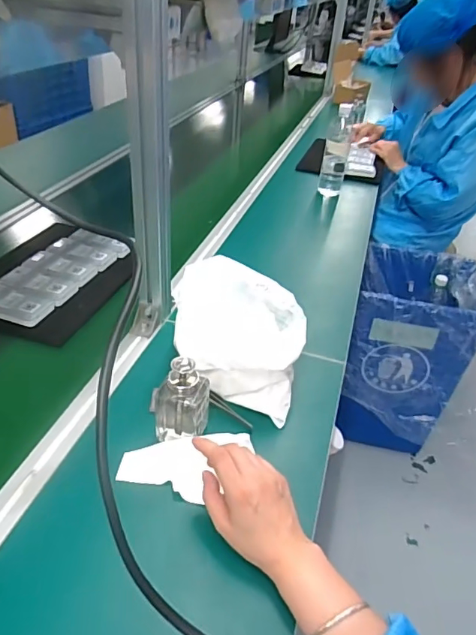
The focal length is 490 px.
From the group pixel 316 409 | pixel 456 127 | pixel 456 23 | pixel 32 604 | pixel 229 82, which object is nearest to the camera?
pixel 32 604

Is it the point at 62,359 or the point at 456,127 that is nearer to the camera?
the point at 62,359

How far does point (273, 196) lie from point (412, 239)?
0.451m

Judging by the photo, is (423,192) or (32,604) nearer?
(32,604)

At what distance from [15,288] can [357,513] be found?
1.302m

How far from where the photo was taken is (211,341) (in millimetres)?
679

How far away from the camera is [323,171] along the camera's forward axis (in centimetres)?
123.5

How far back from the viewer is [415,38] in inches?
46.95

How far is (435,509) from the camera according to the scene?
1563mm

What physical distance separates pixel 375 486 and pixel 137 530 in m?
1.195

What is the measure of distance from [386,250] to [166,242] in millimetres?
876

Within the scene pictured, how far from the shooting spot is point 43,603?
0.450 metres

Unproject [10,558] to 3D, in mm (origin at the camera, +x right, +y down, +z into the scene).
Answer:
(-225, 237, 482)

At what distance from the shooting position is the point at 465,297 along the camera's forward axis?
4.444ft

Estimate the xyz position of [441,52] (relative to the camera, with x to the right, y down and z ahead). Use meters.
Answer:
(0.508, -0.661, 1.217)

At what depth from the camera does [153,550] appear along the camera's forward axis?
52.7 cm

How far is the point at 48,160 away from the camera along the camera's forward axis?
61.39 inches

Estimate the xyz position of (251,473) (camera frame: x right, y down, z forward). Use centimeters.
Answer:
(1.4, 15.7, 49.1)

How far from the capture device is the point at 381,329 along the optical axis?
128.9 cm

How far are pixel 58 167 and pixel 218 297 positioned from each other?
111.2 cm

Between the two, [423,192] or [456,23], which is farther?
[423,192]

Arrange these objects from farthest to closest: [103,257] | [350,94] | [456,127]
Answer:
[350,94]
[456,127]
[103,257]

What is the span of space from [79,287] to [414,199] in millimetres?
1027
